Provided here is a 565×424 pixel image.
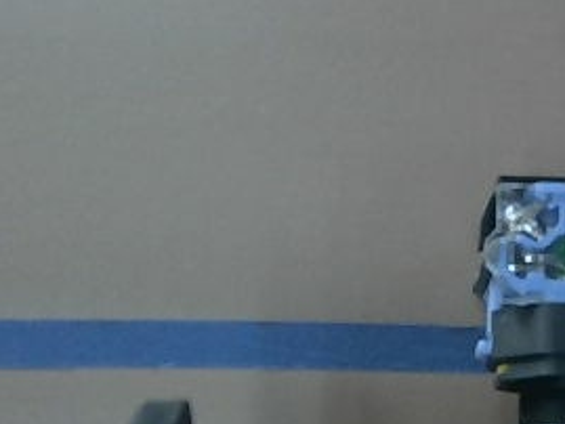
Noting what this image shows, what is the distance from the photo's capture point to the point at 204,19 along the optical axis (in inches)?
8.93

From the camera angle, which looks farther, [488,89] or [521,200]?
[488,89]

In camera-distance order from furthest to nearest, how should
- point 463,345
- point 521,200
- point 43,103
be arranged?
1. point 43,103
2. point 463,345
3. point 521,200

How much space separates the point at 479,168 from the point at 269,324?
5.6 centimetres

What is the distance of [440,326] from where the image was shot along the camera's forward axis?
20.5 centimetres

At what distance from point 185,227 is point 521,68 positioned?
0.083 meters

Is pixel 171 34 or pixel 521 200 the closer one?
pixel 521 200

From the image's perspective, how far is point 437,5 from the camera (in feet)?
0.732

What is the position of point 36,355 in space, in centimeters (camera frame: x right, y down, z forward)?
(-5.0, 2.9, 21.0)

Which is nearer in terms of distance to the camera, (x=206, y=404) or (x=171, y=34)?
(x=206, y=404)

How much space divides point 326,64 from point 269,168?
28 millimetres

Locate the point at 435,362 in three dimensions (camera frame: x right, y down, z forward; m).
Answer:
(0.032, 0.031, 0.203)

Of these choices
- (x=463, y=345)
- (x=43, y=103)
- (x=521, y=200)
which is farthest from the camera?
(x=43, y=103)

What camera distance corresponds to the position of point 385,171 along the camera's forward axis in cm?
21.4

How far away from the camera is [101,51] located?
0.227 m

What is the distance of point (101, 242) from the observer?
215 millimetres

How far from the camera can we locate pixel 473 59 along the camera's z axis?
219 millimetres

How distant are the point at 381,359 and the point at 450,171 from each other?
4.4cm

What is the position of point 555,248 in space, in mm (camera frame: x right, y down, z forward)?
(51, 7, 180)

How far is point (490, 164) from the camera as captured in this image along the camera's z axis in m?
0.212

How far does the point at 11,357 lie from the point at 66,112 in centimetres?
5.4

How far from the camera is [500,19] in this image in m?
0.221

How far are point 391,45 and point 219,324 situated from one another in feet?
0.240
